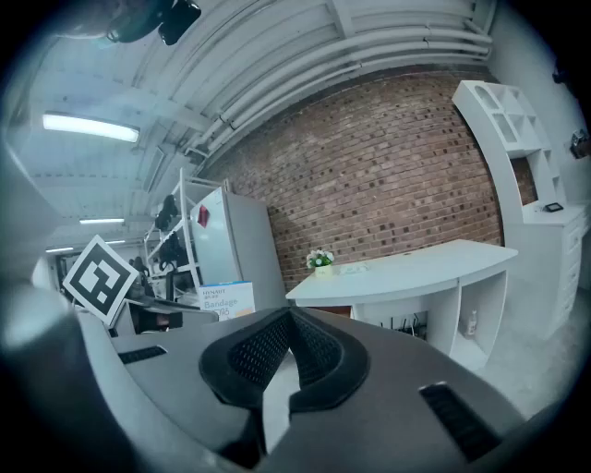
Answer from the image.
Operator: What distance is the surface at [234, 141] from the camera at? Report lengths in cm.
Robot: 160.7 centimetres
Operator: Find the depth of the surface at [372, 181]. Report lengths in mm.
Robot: 999 millimetres
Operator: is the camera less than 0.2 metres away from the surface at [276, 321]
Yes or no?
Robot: Yes
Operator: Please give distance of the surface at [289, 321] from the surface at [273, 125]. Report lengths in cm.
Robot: 184.3 centimetres
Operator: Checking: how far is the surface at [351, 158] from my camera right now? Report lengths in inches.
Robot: 41.3 inches
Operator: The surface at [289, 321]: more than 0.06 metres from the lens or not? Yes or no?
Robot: Yes
